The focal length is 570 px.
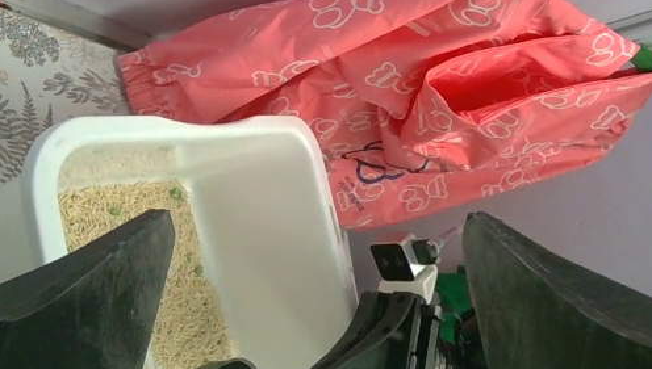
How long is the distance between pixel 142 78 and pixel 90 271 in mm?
465

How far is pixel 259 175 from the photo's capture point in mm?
549

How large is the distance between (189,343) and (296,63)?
277 mm

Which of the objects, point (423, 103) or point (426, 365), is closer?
point (426, 365)

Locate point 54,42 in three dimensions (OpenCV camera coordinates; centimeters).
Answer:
(-23.3, -12.2, 47.6)

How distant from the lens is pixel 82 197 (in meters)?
0.455

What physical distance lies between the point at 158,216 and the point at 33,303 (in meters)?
0.056

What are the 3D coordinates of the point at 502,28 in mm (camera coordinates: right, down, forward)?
(150, -133, 470)

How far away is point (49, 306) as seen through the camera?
0.277ft

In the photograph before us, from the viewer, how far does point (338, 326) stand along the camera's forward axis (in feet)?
1.769

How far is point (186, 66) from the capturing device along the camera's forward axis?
1.668ft

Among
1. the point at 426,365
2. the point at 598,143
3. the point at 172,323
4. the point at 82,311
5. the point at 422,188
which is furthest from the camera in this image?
the point at 422,188

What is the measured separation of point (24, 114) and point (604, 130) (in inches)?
23.01

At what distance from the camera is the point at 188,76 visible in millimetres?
507

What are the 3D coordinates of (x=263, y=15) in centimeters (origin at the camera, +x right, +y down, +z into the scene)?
(-5.5, -14.9, 48.7)

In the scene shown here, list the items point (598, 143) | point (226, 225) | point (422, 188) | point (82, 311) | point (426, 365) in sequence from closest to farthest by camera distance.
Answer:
point (82, 311) → point (426, 365) → point (226, 225) → point (598, 143) → point (422, 188)

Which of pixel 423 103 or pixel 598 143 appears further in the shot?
pixel 598 143

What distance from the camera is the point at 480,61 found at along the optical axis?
0.504m

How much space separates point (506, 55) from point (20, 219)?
40.7cm

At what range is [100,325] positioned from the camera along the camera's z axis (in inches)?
4.05

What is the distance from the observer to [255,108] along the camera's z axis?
56.7 centimetres

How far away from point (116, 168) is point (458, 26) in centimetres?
30.6

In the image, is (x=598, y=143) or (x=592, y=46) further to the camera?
(x=598, y=143)
